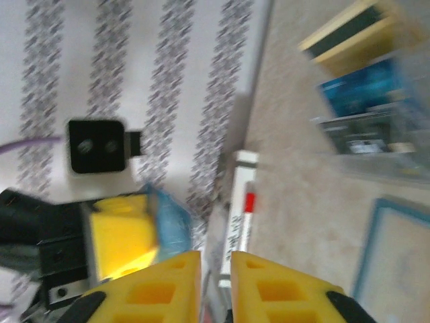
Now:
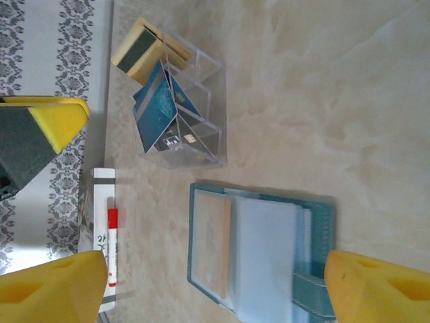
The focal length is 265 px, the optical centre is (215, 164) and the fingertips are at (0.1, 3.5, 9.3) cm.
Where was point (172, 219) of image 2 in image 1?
[333, 227]
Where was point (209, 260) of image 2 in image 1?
[397, 301]
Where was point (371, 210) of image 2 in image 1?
out of view
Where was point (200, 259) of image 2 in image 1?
[379, 292]
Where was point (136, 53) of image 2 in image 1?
[340, 35]
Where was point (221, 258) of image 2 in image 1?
[421, 308]
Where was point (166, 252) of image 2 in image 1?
[318, 260]
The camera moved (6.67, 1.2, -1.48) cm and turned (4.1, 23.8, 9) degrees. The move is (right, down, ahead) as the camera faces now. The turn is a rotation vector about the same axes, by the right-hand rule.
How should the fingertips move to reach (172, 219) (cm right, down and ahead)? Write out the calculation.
Same point in image 1: (333, 227)
Lens distortion: small
Without the rotation = (333, 227) rotated by (-4.1, -23.8, -9) degrees = (226, 231)
Shift in x = 226 - 172 = 54 px
Pixels from centre = 226 - 215 = 11 px
Depth = (focal length * move right - pixels from centre * move ahead) / shift = (265 * 6.67 - 11 * (-1.48)) / 54 = (1767.55 - (-16.28)) / 54 = 1783.83 / 54 = 33.0 cm
Right of the camera = (x - centre x) * depth / focal length = (172 - 215) * 33.0 / 265 = -5.4 cm
Down from the camera = (y - centre y) * depth / focal length = (219 - 164) * 33.0 / 265 = 6.8 cm
From the fingertips = (right, down, depth) - fingertips = (-5.4, 6.8, 33.0) - (0.1, 3.5, 9.3) = (-5.5, 3.3, 23.7) cm
Between the fingers? no
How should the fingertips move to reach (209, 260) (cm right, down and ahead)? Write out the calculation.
Same point in image 1: (397, 301)
Lens distortion: small
Without the rotation = (397, 301) rotated by (-4.1, -23.8, -9) degrees = (285, 281)
Shift in x = 285 - 209 = 76 px
Pixels from centre = 285 - 215 = 70 px
Depth = (focal length * move right - pixels from centre * move ahead) / shift = (265 * 6.67 - 70 * (-1.48)) / 76 = (1767.55 - (-103.6)) / 76 = 1871.15 / 76 = 24.6 cm
Right of the camera = (x - centre x) * depth / focal length = (209 - 215) * 24.6 / 265 = -0.6 cm
Down from the camera = (y - centre y) * depth / focal length = (260 - 164) * 24.6 / 265 = 8.9 cm
From the fingertips = (right, down, depth) - fingertips = (-0.6, 8.9, 24.6) - (0.1, 3.5, 9.3) = (-0.7, 5.4, 15.3) cm
Between the fingers? no
